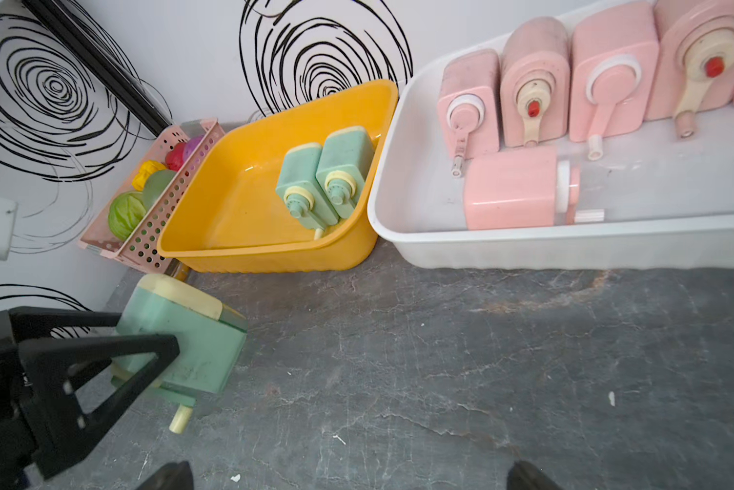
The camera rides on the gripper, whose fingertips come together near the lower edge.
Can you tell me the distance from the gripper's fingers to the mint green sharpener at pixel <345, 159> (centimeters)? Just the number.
31.5
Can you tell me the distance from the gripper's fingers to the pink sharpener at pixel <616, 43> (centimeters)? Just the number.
35.3
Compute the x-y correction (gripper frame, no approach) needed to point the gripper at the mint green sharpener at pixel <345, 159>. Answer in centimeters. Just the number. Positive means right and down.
(-0.5, -4.9)
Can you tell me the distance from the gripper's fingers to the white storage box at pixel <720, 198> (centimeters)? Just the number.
33.5
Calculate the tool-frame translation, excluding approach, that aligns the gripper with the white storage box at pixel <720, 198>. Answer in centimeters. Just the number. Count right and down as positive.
(27.6, -3.7)
